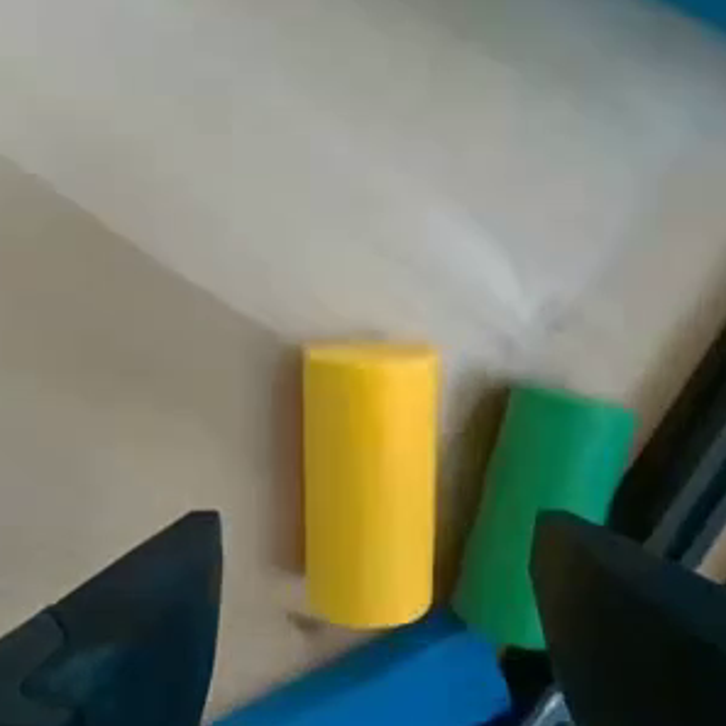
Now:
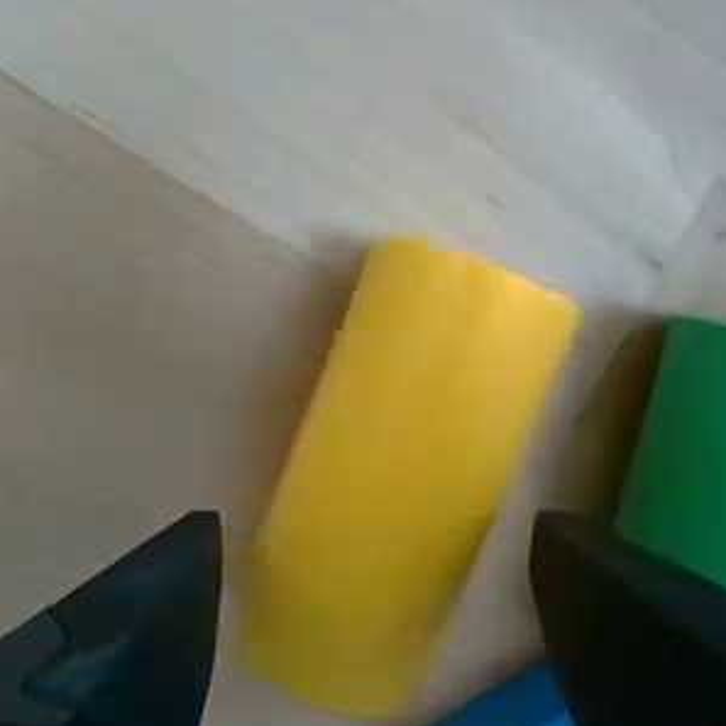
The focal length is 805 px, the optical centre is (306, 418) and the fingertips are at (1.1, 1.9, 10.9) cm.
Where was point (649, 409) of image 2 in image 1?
[496, 448]
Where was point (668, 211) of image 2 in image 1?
[516, 311]
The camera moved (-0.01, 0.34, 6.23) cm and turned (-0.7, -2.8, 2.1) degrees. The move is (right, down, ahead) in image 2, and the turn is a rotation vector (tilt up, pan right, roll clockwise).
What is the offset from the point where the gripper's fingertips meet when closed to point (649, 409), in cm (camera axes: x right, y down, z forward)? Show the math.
Same point in image 1: (496, 448)
Lens distortion: small
Without the rotation = (496, 448) rotated by (0.7, 2.8, -2.1) degrees = (539, 431)
Parallax in x = 539 - 649 = -110 px
Pixels from centre = 539 - 306 = 233 px
Depth = (focal length * move right - pixels from centre * move ahead) / parallax = (805 * (-0.01) - 233 * 6.23) / (-110) = (-8.05 - 1451.59) / (-110) = -1459.64 / (-110) = 13.3 cm
Right of the camera = (x - centre x) * depth / focal length = (649 - 306) * 13.3 / 805 = 5.7 cm
Down from the camera = (y - centre y) * depth / focal length = (409 - 418) * 13.3 / 805 = -0.1 cm
From the fingertips = (right, down, depth) - fingertips = (5.7, -0.1, 13.3) - (1.1, 1.9, 10.9) = (4.6, -2.0, 2.4) cm
Would closing now pinch that exact spot? no
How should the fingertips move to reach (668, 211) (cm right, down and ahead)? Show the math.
Same point in image 1: (516, 311)
Lens distortion: small
Without the rotation = (516, 311) rotated by (0.7, 2.8, -2.1) degrees = (555, 291)
Parallax in x = 555 - 668 = -113 px
Pixels from centre = 555 - 306 = 249 px
Depth = (focal length * move right - pixels from centre * move ahead) / parallax = (805 * (-0.01) - 249 * 6.23) / (-113) = (-8.05 - 1551.27) / (-113) = -1559.32 / (-113) = 13.8 cm
Right of the camera = (x - centre x) * depth / focal length = (668 - 306) * 13.8 / 805 = 6.2 cm
Down from the camera = (y - centre y) * depth / focal length = (211 - 418) * 13.8 / 805 = -3.5 cm
From the fingertips = (right, down, depth) - fingertips = (6.2, -3.5, 13.8) - (1.1, 1.9, 10.9) = (5.1, -5.4, 2.9) cm
Would closing now pinch that exact spot? no
